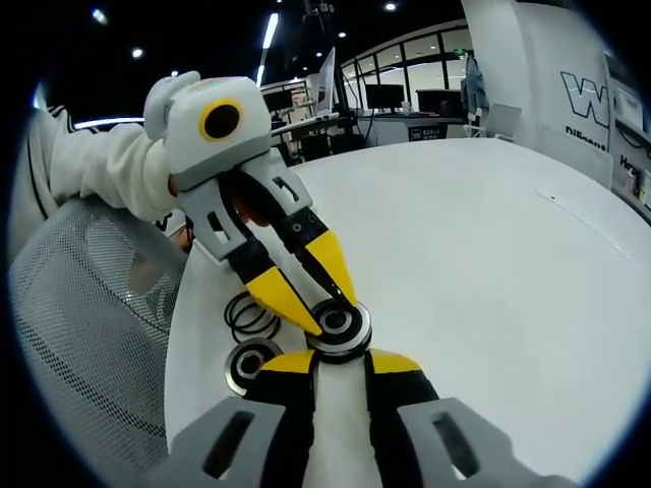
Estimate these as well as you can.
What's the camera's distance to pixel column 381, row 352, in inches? 3.9 inches
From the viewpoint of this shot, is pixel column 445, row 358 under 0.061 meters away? No
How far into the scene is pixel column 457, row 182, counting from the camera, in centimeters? 30.7 centimeters
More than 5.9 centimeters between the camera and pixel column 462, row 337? Yes
